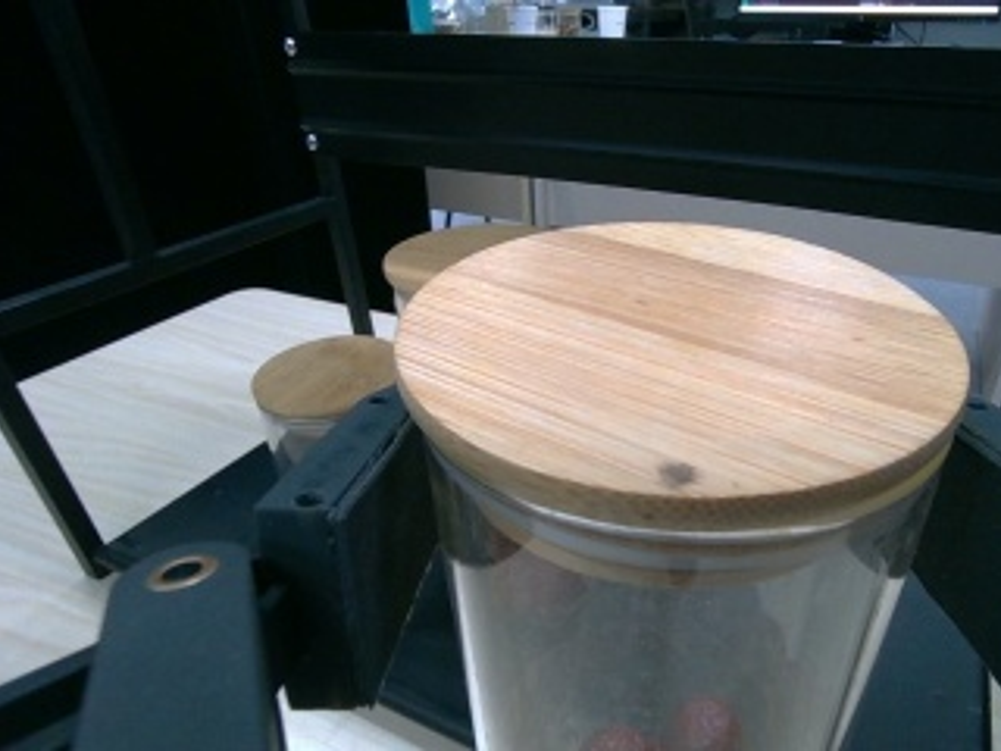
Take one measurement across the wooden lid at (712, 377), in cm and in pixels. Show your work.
Physical size ≈ 5.6 cm
Edges: (398, 377), (968, 377)
Size in the image = 968 − 398 = 570 px
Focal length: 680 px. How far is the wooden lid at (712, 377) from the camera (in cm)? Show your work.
Depth = focal length × physical size / size in the image = 680 × 5.6 / 570 = 6.7 cm
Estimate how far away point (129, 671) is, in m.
0.05
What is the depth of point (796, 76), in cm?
27.2
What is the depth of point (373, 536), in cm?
7.1
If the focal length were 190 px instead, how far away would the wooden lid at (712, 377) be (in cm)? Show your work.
Depth = focal length × physical size / size in the image = 190 × 5.6 / 570 = 1.9 cm
